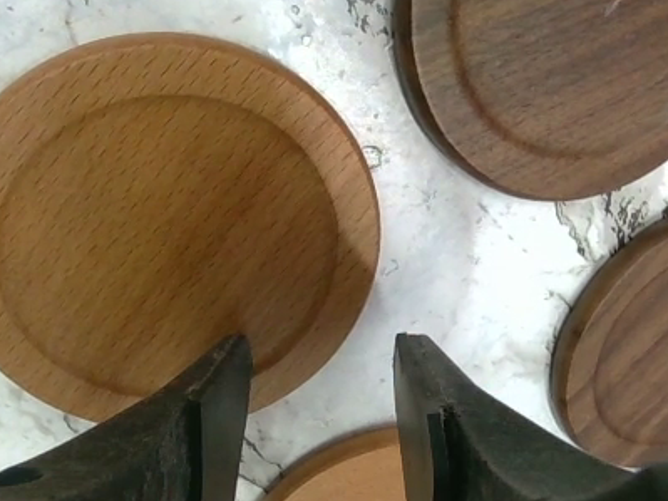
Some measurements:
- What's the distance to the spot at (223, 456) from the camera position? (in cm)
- 11.5 cm
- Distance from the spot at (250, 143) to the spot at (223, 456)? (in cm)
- 6.0 cm
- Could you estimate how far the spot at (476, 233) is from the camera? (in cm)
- 16.3 cm
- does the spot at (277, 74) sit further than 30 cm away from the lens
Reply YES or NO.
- NO
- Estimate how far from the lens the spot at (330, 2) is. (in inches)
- 5.2 in
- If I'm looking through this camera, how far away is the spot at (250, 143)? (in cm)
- 13.3 cm
